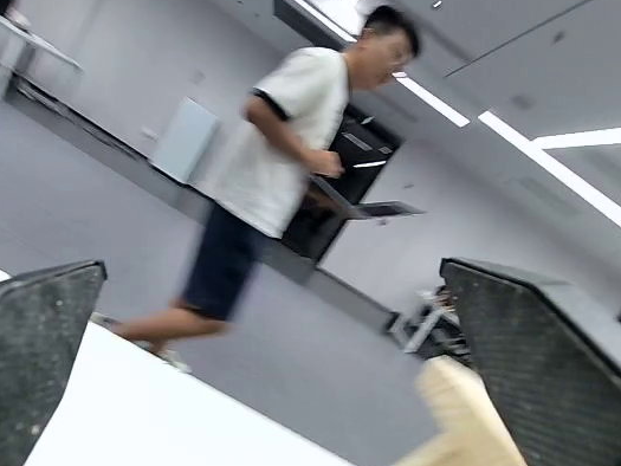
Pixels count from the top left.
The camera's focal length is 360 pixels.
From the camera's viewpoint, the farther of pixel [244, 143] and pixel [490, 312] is pixel [244, 143].
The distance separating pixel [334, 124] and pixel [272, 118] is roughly 9.1 inches.
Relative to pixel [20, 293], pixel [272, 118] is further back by 42.1 inches.
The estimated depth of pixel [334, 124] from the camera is 49.5 inches.
